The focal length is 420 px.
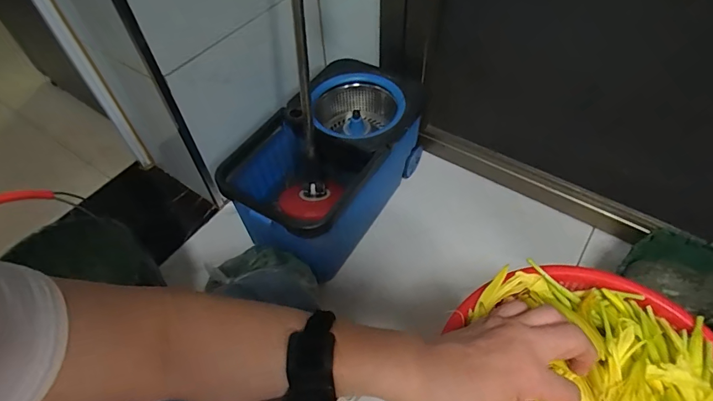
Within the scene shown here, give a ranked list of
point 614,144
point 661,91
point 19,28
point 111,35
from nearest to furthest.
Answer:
1. point 111,35
2. point 661,91
3. point 614,144
4. point 19,28

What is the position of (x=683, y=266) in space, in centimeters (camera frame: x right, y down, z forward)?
(58.1, 11.7, 74.5)

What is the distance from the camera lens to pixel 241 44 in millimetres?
882

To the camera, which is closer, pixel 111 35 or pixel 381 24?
pixel 111 35

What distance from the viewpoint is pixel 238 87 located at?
3.384 feet

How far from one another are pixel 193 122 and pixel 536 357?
106.1 centimetres

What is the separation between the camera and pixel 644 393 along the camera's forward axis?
33.7 cm

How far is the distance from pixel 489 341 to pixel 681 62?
758 millimetres

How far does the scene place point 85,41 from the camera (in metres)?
0.756

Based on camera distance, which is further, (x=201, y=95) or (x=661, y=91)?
(x=201, y=95)

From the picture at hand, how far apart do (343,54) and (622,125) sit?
629mm

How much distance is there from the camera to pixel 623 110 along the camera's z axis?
0.855m

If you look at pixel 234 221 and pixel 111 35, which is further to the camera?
pixel 234 221

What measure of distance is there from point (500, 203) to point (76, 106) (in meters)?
1.068

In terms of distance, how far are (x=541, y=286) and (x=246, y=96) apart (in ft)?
2.827

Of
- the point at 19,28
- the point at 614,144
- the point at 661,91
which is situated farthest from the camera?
the point at 19,28

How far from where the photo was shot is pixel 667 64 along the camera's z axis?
2.528ft

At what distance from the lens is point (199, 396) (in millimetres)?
338

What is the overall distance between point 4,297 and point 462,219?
0.888 metres

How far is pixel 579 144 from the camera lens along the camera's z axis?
919mm

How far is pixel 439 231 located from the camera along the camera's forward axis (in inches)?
39.39

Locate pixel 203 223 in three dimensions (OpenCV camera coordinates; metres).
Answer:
(-0.349, 0.054, 0.959)

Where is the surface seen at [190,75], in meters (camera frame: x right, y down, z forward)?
(-0.388, -0.292, 0.983)
